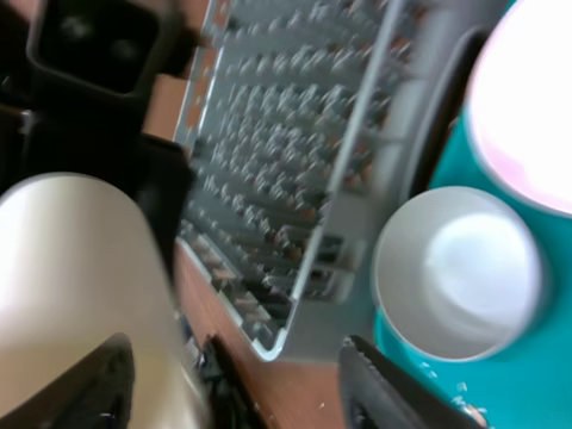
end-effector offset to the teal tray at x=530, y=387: right: 190 millimeters, down: 134 millimeters, forward: 108 millimeters
